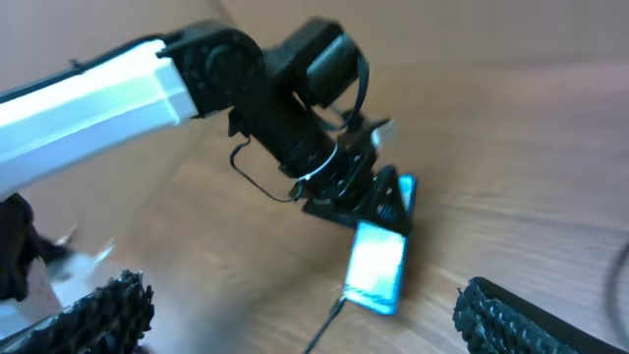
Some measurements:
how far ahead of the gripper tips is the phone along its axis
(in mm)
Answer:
194 millimeters
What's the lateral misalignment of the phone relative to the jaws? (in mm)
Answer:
65 millimeters to the right
